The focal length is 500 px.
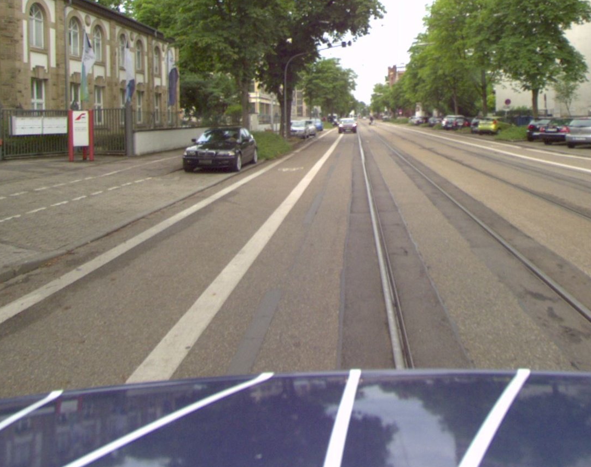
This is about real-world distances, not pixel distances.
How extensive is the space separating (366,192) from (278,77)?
2295 cm

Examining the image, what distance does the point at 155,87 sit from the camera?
1421 inches

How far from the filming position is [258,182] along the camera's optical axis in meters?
13.8

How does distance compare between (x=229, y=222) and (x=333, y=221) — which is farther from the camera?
(x=229, y=222)

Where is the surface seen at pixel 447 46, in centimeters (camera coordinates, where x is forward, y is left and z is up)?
(4093, -1365, 1644)

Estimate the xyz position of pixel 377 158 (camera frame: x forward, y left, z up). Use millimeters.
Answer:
(18685, -3198, 2841)

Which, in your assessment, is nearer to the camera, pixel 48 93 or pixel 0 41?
pixel 0 41

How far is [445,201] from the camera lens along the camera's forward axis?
9.29m

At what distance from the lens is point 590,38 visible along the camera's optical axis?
125 feet

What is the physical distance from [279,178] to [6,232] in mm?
7295

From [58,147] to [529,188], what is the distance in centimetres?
1793

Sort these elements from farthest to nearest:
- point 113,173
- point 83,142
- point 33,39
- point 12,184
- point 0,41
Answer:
point 33,39, point 0,41, point 83,142, point 113,173, point 12,184

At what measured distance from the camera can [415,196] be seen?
33.1 ft

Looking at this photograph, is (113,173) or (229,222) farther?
(113,173)

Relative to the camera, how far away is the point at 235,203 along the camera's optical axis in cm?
1066

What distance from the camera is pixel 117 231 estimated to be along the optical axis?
28.3 ft

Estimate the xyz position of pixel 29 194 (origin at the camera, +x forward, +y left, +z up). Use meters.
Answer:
(12.16, 5.89, 0.99)

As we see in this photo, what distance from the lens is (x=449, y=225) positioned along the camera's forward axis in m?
7.35

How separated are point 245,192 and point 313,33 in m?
20.9

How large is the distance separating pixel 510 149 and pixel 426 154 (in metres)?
5.58

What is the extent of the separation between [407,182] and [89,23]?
22979mm

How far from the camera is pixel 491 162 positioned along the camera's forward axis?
15918 mm

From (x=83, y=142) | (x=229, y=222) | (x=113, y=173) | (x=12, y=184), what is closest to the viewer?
(x=229, y=222)
